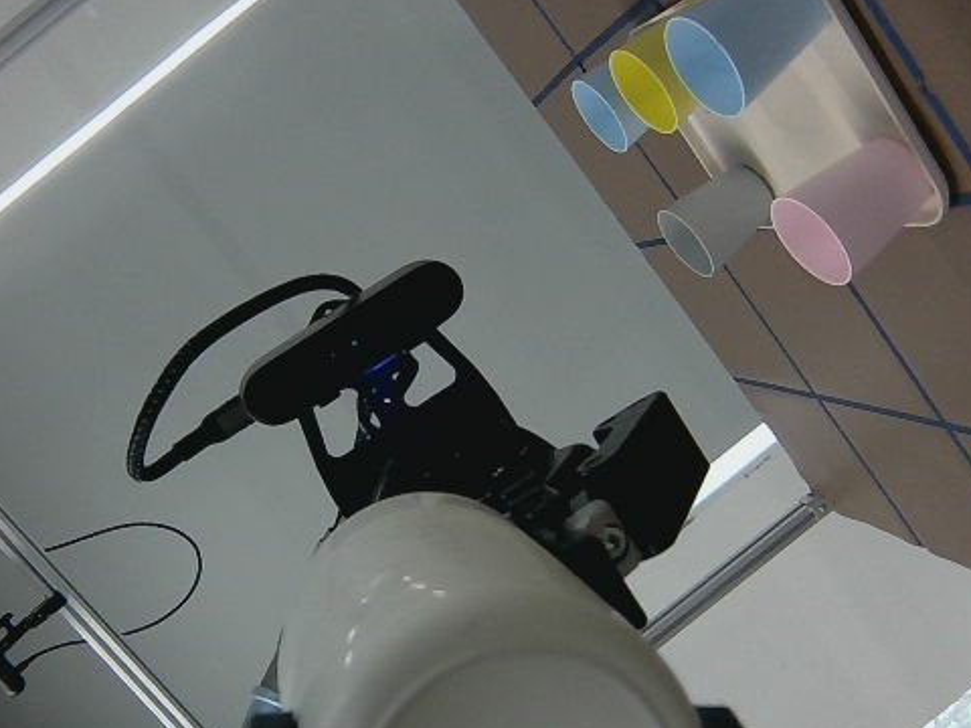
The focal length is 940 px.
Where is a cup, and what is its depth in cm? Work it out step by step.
Location: (842, 217)
Edges: (829, 168), (881, 250)
Size in the image = sqrt((881 - 829)**2 + (250 - 168)**2) = 97 px
Real size ~ 6.6 cm
Depth = focal length * real size / size in the image = 940 * 6.6 / 97 = 64.0 cm
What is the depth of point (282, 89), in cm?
226.0
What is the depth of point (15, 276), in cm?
225.5
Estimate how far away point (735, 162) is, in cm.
86.4
